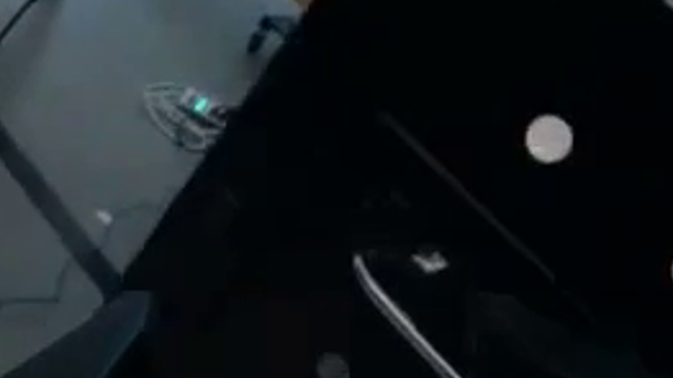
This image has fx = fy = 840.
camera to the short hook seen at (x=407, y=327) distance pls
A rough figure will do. Around 17 centimetres
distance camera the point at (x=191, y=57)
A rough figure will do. Around 251 centimetres
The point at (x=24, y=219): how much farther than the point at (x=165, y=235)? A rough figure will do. Around 136 centimetres
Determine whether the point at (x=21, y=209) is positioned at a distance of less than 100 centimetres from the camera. No
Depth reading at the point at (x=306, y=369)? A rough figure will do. Around 18 centimetres
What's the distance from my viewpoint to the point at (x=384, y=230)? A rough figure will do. Around 17 centimetres
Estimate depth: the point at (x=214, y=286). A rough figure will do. Around 19 centimetres
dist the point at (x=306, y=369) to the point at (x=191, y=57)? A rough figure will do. Around 241 centimetres
